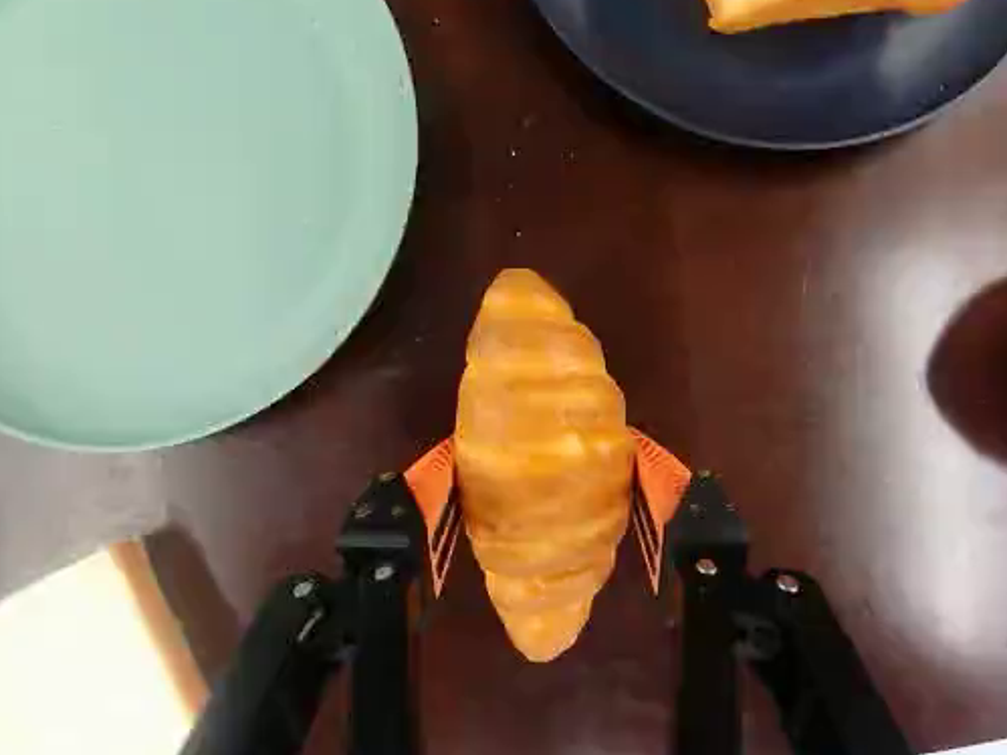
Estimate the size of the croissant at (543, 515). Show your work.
Real span ≈ 13.7 cm
Endpoints: (543, 281), (543, 661)
Span in the image = 661 − 281 = 380 px
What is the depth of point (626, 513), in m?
0.17
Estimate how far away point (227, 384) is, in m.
0.20
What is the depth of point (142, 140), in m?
0.20
